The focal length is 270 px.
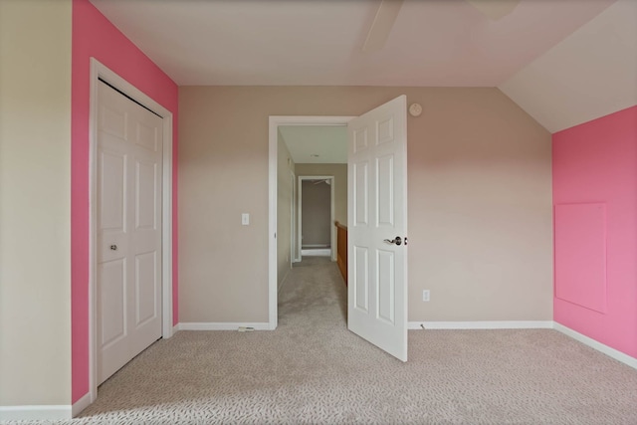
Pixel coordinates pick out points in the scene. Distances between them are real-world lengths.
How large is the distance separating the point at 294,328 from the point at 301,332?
0.38ft

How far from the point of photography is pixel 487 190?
2.67 metres

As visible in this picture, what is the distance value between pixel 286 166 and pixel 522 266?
148 inches

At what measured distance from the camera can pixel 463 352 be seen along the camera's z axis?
2186 mm

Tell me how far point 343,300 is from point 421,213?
5.15 feet

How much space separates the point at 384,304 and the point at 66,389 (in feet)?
6.86

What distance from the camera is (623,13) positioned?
1.58m

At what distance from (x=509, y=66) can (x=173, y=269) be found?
3476 mm

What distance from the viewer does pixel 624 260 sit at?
2064 millimetres

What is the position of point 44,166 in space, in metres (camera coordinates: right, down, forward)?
(-1.49, -0.25, 1.47)

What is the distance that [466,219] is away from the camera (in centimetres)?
267

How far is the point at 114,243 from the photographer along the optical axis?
1877 mm

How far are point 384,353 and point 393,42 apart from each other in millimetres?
2391

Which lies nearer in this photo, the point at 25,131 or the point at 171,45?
the point at 25,131

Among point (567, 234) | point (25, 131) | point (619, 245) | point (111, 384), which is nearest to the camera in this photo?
point (25, 131)

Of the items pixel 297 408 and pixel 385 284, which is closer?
pixel 297 408

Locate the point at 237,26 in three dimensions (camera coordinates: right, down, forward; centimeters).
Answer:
(-54, -124, 180)

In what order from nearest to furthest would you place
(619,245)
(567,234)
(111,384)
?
(111,384), (619,245), (567,234)

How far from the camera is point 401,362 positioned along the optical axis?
6.70 ft

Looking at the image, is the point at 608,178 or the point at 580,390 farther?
the point at 608,178

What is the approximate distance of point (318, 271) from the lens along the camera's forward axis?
5.39 metres

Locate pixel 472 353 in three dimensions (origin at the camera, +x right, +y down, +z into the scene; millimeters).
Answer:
(1237, 1137, 2168)

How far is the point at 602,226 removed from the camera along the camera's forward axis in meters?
2.20
